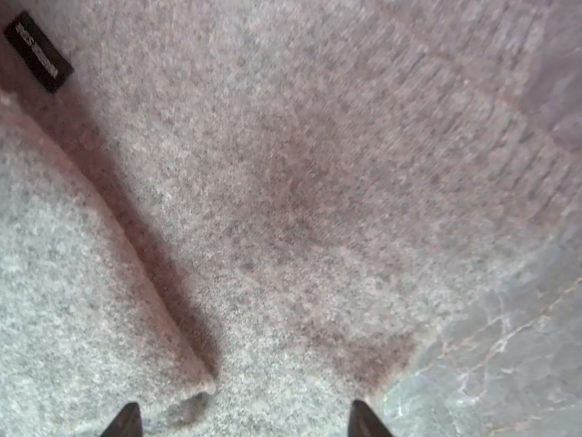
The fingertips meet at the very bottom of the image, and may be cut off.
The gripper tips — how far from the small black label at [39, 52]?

18.1 centimetres.

